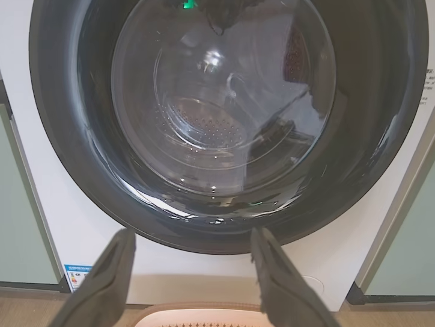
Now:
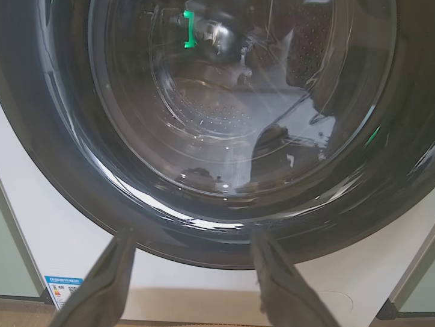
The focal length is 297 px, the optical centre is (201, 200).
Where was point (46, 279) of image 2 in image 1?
[65, 267]
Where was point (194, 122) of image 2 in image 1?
[190, 135]
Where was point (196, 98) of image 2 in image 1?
[192, 113]
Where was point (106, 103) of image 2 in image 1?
[121, 122]
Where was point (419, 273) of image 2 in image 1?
[379, 260]
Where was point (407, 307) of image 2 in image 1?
[371, 290]
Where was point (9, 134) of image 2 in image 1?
[44, 146]
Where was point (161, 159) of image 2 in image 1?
[164, 166]
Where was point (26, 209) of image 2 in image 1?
[53, 206]
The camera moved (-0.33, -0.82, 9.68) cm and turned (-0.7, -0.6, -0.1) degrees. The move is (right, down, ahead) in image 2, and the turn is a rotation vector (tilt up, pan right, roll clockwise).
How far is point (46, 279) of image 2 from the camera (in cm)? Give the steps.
Match in image 1: (65, 267)
Lens distortion: small
Corrected for the turn = (65, 267) rotated by (0.7, 0.6, 0.1) degrees = (69, 263)
Shift in x = 69 - 46 = 23 px
Pixels from centre = 69 - 201 = -132 px
Depth = (focal length * move right - pixels from centre * move ahead) / shift = (297 * (-0.33) - (-132) * 9.68) / 23 = (-98.01 - (-1277.76)) / 23 = 1179.75 / 23 = 51.3 cm
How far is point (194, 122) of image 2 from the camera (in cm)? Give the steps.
Match in image 1: (190, 135)
Lens distortion: small
Corrected for the turn = (190, 135) rotated by (0.7, 0.6, 0.1) degrees = (193, 131)
Shift in y = 131 - 122 = 9 px, too small to triangulate
Depth by eye ~ 36.2 cm
